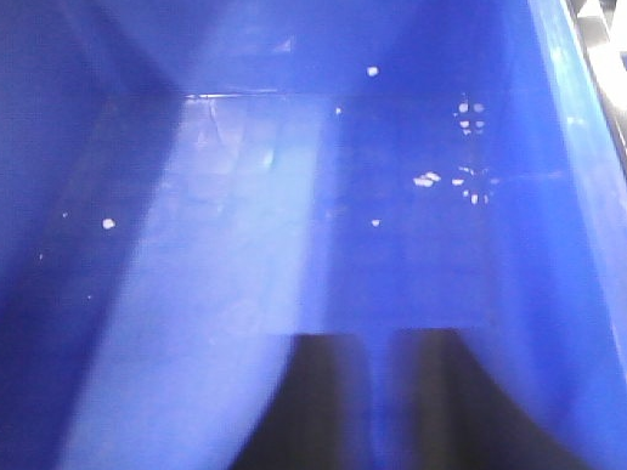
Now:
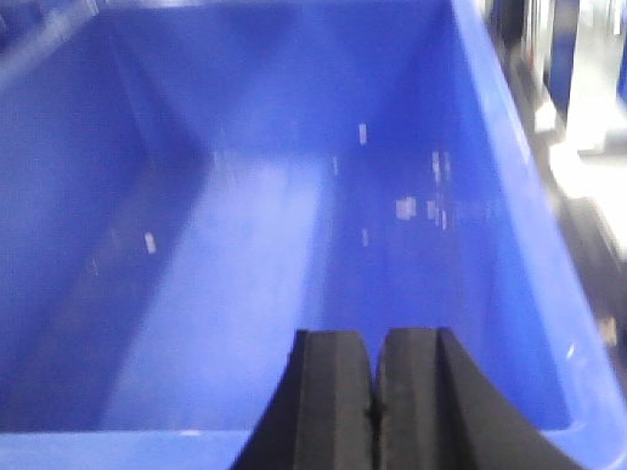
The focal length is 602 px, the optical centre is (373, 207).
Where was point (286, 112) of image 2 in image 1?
[275, 44]
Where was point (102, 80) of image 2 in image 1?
[33, 6]
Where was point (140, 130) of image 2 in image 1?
[92, 62]
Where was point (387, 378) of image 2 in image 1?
on the gripper
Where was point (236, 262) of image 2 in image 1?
[215, 253]
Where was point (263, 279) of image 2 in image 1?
[248, 280]
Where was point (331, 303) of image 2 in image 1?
[331, 318]
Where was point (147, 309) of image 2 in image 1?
[107, 318]
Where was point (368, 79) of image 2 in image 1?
[382, 7]
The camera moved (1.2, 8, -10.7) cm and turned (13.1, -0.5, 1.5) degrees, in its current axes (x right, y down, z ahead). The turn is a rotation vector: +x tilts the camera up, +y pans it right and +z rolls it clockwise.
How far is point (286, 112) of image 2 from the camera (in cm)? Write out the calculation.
Match in image 1: (275, 44)
Lens distortion: small
Without the rotation = (275, 44) rotated by (-13.1, 0.5, -1.5) degrees = (281, 188)
Parallax in y = 188 − 112 = 76 px
Pixels from centre = 188 − 207 = -19 px
Depth = (focal length × move down − pixels from centre × move ahead) / parallax = (602 × 8 − (-19) × (-10.7)) / 76 = (4816 − 203.3) / 76 = 4612.7 / 76 = 60.7 cm
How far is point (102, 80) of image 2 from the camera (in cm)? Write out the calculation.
Match in image 1: (33, 6)
Lens distortion: small
Without the rotation = (33, 6) rotated by (-13.1, 0.5, -1.5) degrees = (52, 159)
Parallax in y = 159 − 80 = 79 px
Pixels from centre = 159 − 207 = -48 px
Depth = (focal length × move down − pixels from centre × move ahead) / parallax = (602 × 8 − (-48) × (-10.7)) / 79 = (4816 − 513.6) / 79 = 4302.4 / 79 = 54.5 cm
